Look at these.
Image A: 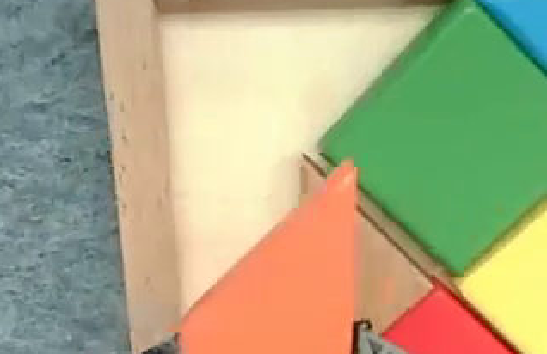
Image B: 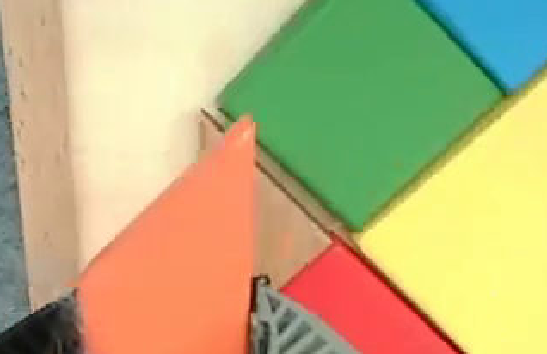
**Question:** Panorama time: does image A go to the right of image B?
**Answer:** no

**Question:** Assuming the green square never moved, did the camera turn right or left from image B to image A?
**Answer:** left

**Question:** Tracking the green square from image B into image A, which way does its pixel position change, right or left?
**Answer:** right

